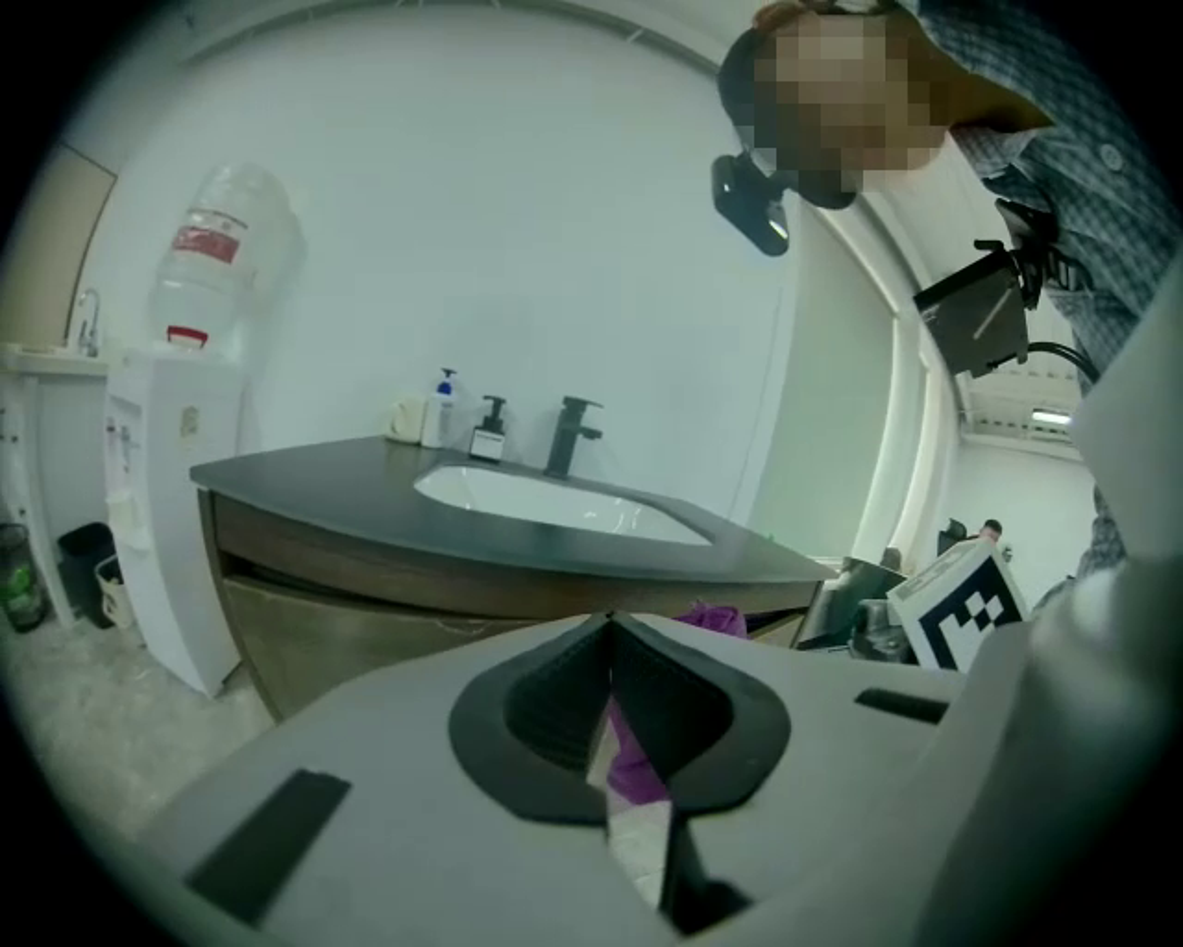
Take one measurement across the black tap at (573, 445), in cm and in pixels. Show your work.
Physical size ~ 17.6 cm
Opposite edges: (566, 475), (586, 400)
Apparent size = sqrt((586 - 566)**2 + (475 - 400)**2) = 78 px
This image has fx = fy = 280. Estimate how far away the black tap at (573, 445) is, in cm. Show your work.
Distance from the camera = focal length * physical size / apparent size = 280 * 17.6 / 78 = 63.2 cm
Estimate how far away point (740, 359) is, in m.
0.806
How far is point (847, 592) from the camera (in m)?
1.234
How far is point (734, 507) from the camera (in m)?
0.901
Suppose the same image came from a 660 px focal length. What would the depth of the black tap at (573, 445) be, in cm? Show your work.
Distance from the camera = focal length * physical size / apparent size = 660 * 17.6 / 78 = 148.9 cm
